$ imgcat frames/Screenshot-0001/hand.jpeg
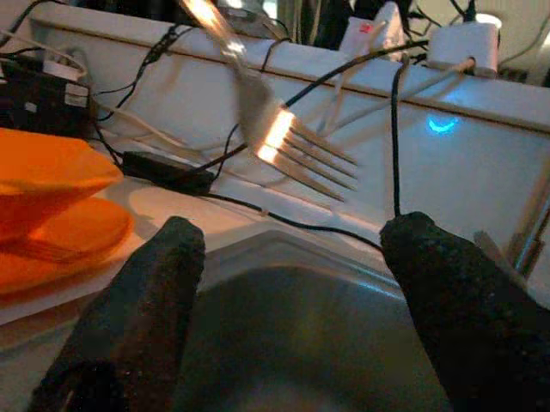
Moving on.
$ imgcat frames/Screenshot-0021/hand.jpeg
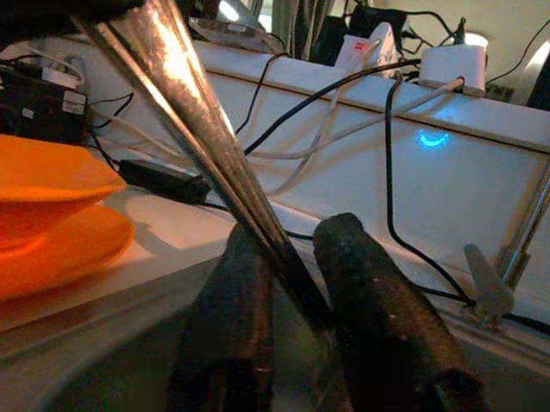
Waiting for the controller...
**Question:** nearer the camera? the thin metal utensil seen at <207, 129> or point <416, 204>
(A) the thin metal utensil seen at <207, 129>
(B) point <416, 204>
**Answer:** (A)

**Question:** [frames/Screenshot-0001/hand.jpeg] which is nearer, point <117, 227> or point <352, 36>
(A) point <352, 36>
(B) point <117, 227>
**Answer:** (B)

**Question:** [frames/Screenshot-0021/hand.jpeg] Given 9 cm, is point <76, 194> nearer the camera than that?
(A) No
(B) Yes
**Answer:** (A)

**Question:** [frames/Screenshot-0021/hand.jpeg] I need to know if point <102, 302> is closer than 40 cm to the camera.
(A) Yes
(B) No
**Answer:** (A)

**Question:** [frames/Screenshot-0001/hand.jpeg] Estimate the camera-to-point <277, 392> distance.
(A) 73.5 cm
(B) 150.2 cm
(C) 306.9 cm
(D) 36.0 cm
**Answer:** (D)

